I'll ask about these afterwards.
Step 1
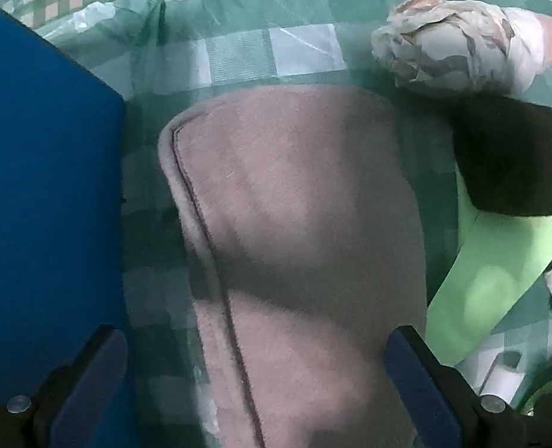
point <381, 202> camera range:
14.3 centimetres
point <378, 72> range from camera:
17.1 centimetres
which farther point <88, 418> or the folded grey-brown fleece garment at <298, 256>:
the folded grey-brown fleece garment at <298, 256>
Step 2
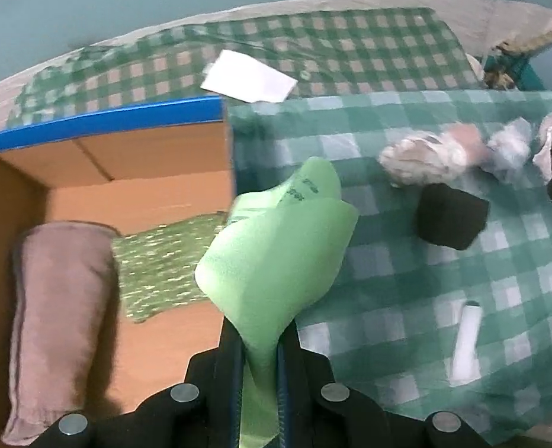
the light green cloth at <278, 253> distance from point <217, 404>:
5.4 centimetres
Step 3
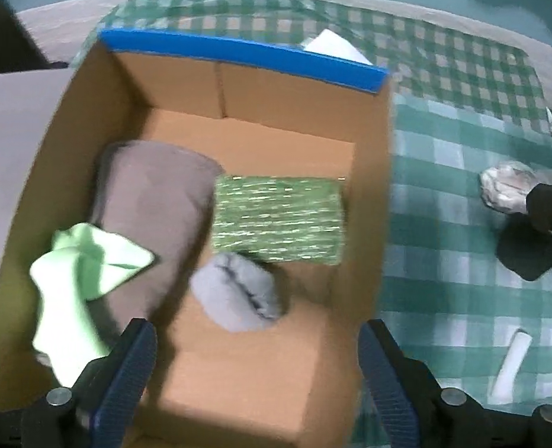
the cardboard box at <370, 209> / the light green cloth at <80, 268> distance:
19.8 centimetres
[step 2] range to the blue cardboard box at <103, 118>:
23.4 centimetres
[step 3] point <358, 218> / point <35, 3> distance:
105.0 centimetres
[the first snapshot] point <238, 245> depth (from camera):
14.4 centimetres
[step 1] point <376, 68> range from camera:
17.1 centimetres
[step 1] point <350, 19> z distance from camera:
17.2 centimetres
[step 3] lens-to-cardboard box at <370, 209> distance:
23.3 centimetres
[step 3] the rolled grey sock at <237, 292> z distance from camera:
25.3 centimetres
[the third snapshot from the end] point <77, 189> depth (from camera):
13.7 centimetres
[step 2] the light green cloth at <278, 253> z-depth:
11.7 centimetres
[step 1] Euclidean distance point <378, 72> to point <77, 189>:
15.5 centimetres
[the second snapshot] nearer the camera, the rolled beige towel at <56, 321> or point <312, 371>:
point <312, 371>
